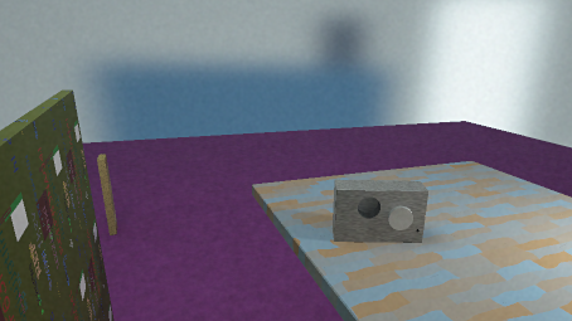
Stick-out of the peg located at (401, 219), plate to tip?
0.3 in
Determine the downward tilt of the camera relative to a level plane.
16 degrees
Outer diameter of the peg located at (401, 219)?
1.7 in
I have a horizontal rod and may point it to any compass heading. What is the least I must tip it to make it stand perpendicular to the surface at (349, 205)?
0 degrees
